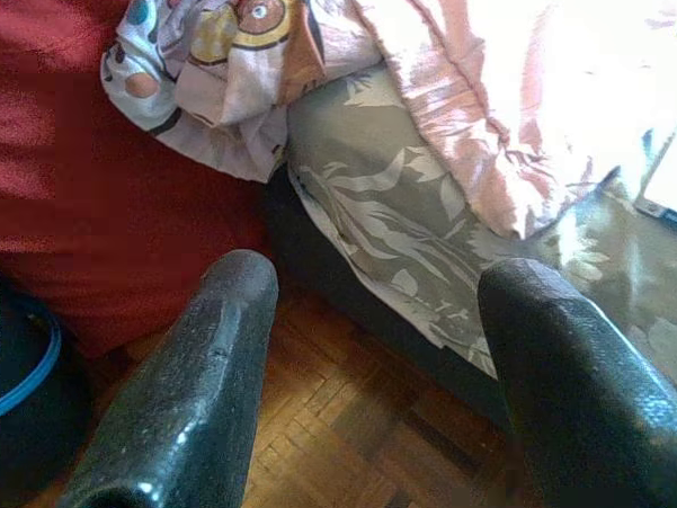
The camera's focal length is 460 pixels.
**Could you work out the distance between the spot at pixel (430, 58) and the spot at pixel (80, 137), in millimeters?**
387

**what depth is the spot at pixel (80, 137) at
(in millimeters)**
506

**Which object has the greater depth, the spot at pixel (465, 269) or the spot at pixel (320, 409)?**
spot at pixel (320, 409)

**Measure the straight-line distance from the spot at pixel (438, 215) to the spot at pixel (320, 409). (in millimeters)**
405

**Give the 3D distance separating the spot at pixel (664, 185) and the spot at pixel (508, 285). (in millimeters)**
353

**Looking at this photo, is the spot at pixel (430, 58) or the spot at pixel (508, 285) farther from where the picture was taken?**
spot at pixel (430, 58)

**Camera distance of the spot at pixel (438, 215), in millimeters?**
432

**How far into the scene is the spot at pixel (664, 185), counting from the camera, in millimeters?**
354

